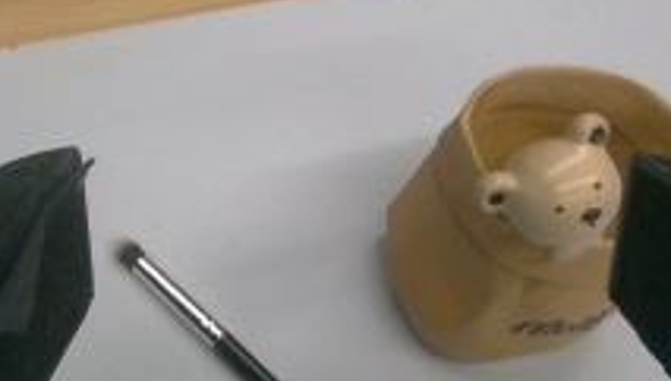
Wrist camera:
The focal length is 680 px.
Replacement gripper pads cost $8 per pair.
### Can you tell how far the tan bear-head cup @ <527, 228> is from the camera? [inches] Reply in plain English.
In camera coordinates, the tan bear-head cup @ <527, 228> has a depth of 6.7 in.

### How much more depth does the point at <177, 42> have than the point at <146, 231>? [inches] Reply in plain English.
From the viewpoint, the point at <177, 42> is farther than the point at <146, 231> by approximately 2.2 in.

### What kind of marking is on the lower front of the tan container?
Dark cursive-style lettering

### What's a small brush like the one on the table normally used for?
It's normally used for applying or blending makeup.

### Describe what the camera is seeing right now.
A tan ceramic container with a bear head and a small black and silver brush sit on a white surface, with dark gripper fingers at both sides.

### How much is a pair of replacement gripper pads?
A pair costs $8.

